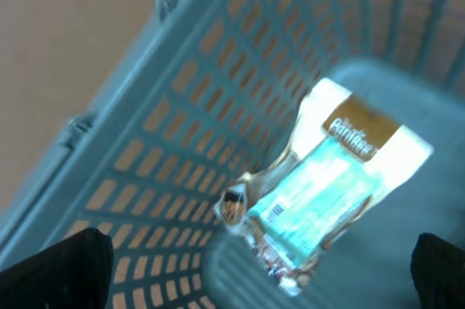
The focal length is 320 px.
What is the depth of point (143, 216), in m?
0.27
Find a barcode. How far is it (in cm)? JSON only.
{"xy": [276, 211], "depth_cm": 33.7}
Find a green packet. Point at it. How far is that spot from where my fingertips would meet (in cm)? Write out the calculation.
Where the fingertips would meet: at (256, 246), depth ≈ 9.5 cm
Green packet: at (315, 199), depth ≈ 33.1 cm
Forward = object depth − fingertip depth = 33.1 − 9.5 = 23.6 cm
Right of the fingertips ≈ 5.9 cm
Down from the fingertips ≈ 3.3 cm
Total distance = √(forward² + right² + down²) = √(23.6² + 5.9² + 3.3²) = 24.5 cm
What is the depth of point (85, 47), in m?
0.32
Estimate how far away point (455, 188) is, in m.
0.34
